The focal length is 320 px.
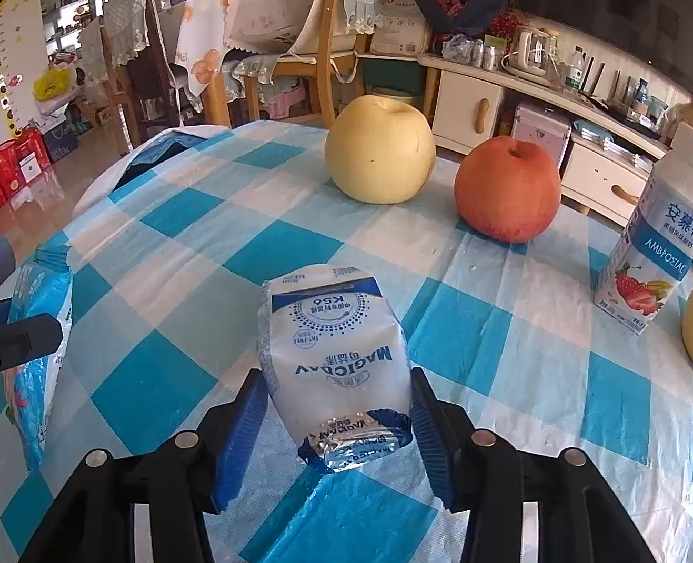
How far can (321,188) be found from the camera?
0.253 m

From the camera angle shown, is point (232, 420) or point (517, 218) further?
point (517, 218)

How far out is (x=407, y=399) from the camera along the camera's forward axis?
0.099 metres

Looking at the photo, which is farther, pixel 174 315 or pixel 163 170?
pixel 163 170

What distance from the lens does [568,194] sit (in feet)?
3.266

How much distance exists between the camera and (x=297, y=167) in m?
0.280

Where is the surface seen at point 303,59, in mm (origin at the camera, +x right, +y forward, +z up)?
(-162, 1044, 868)

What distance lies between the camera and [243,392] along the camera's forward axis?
0.321 feet

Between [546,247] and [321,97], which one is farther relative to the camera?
[321,97]

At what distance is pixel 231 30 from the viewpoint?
3.070 ft

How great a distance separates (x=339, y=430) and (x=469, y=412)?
7.1 centimetres

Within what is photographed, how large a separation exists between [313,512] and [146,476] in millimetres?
66

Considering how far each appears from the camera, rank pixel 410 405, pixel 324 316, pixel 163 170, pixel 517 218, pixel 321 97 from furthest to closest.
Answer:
1. pixel 321 97
2. pixel 163 170
3. pixel 517 218
4. pixel 324 316
5. pixel 410 405

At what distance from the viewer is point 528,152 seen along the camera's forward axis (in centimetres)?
17.6

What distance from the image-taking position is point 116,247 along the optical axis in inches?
8.10

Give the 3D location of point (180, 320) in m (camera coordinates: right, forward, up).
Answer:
(-0.091, 0.160, -0.021)

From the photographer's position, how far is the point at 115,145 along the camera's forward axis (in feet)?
5.885

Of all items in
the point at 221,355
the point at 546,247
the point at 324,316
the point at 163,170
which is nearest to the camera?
the point at 324,316

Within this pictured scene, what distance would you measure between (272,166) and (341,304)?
207 millimetres

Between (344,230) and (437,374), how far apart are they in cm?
11.4

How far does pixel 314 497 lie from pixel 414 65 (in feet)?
4.660

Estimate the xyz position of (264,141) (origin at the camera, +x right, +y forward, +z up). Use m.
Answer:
(-0.090, 0.331, 0.157)

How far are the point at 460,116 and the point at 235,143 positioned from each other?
1060mm
